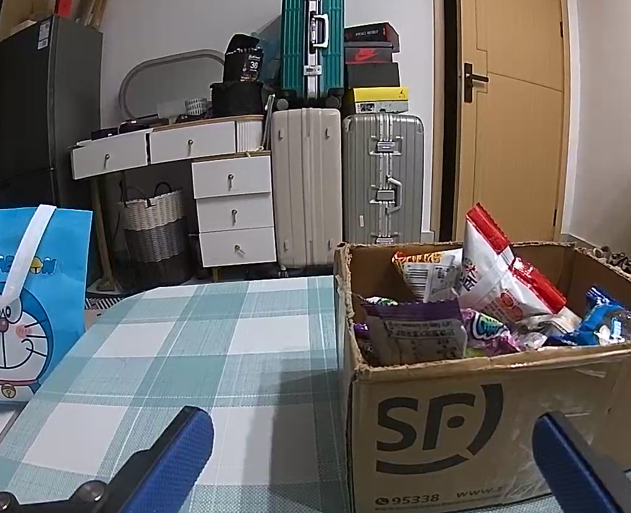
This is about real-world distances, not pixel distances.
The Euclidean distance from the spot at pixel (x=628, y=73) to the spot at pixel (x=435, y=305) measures 2.3 m.
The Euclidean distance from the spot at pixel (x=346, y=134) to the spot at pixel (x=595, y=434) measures 1.6 m.
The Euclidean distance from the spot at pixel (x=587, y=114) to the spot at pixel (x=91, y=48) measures 2.9 m.
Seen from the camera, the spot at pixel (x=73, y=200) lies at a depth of 1.6 m.
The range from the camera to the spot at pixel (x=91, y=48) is 1.6 m.
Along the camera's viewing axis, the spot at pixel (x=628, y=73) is 1.4 m out.
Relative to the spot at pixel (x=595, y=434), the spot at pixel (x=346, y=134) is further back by 1.4 m.
